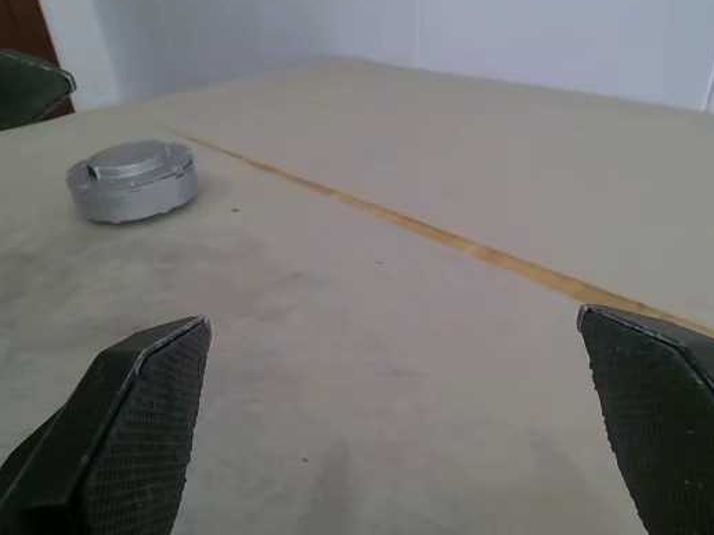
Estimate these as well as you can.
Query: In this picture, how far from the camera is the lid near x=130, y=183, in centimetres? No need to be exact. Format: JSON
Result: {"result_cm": 35}
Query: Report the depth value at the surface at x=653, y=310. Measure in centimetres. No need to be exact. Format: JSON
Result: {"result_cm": 24}
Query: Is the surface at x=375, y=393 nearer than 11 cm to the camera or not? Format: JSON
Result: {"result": false}
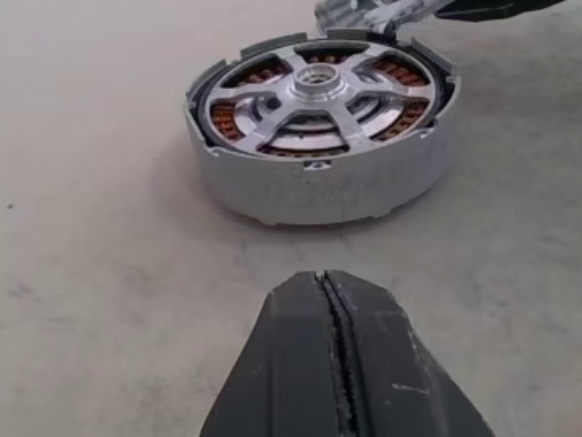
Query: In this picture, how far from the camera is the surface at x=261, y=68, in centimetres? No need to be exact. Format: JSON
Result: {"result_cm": 23}
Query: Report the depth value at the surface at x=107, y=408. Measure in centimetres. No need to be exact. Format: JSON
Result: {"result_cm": 15}
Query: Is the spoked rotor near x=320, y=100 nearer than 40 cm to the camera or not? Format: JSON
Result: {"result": true}
